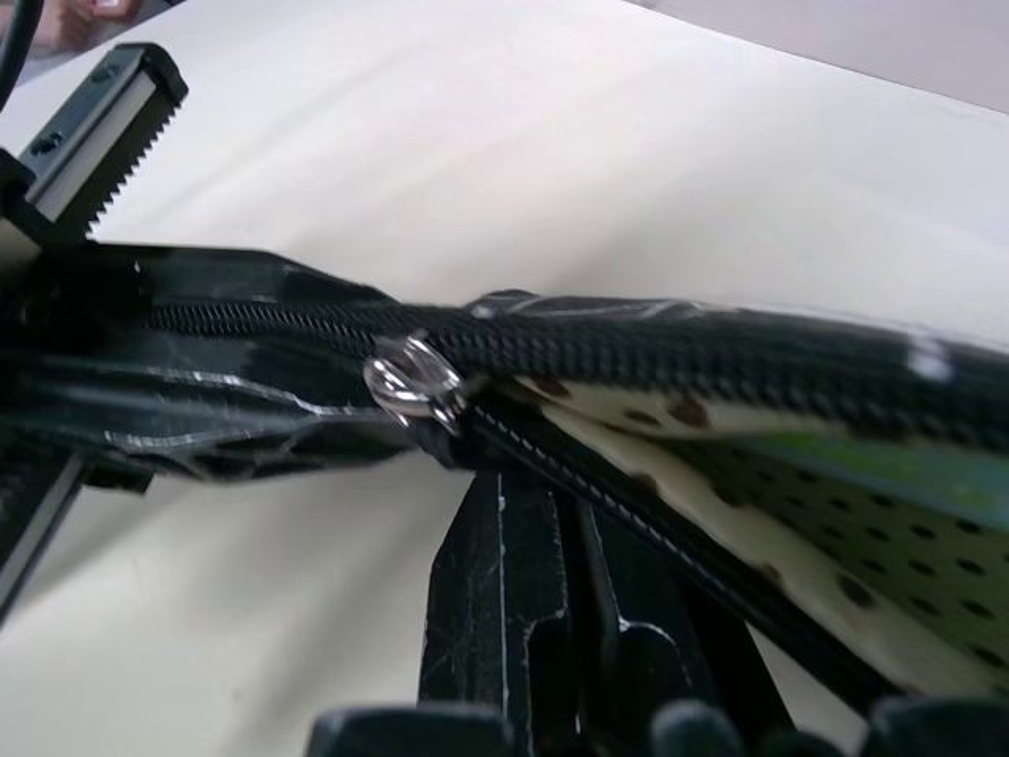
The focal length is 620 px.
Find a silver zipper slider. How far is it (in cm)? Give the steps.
Pixel: (412, 382)
Opposite edges: (378, 345), (460, 429)
Size in the image = √((460 − 378)² + (429 − 345)²) = 117 px
True size ≈ 1.2 cm
Distance = focal length × true size ÷ size in the image = 620 × 1.2 ÷ 117 = 6.4 cm
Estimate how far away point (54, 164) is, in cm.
10.5
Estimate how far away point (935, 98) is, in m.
0.233
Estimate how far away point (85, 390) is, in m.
0.088
